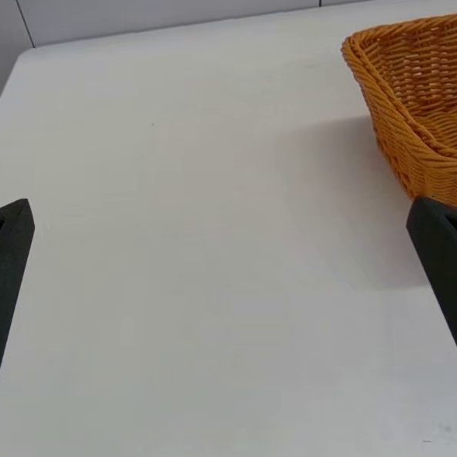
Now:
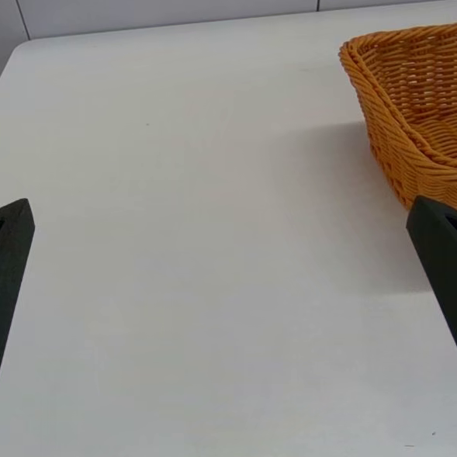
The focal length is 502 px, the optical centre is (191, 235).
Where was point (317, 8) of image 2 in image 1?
[319, 3]
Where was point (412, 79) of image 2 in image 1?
[416, 71]
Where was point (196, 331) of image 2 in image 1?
[205, 332]
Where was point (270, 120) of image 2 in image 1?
[274, 118]
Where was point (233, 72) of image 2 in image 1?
[236, 71]
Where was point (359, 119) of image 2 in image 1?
[365, 113]
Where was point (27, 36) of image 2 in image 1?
[31, 43]
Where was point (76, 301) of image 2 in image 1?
[85, 305]
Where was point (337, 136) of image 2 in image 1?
[344, 130]
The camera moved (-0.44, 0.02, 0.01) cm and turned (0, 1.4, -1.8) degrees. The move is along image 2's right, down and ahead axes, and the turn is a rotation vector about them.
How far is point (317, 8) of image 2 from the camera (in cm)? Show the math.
Same point in image 1: (319, 3)
Lens distortion: small
Without the rotation = (319, 3) rotated by (0, -1.4, 1.8) degrees = (313, 8)
Shift in x = 313 - 317 = -4 px, too small to triangulate
Depth by eye ~ 66.6 cm
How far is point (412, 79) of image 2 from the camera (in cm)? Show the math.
Same point in image 1: (416, 71)
Lens distortion: small
Without the rotation = (416, 71) rotated by (0, -1.4, 1.8) degrees = (406, 80)
Shift in x = 406 - 412 = -6 px, too small to triangulate
Depth by eye ~ 45.3 cm
